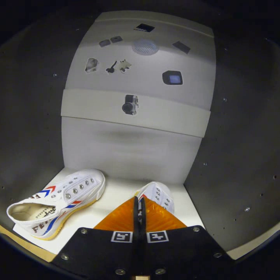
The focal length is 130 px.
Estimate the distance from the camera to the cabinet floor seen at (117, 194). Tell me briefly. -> Roughly 25.2cm.
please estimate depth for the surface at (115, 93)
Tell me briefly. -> Depth: 24.6cm.
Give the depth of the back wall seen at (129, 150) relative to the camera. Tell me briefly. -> About 28.6cm.
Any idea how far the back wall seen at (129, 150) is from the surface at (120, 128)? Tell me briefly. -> 5.9cm or so.
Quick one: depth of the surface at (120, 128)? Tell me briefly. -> 26.9cm, roughly.
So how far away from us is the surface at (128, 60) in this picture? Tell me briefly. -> Roughly 22.7cm.
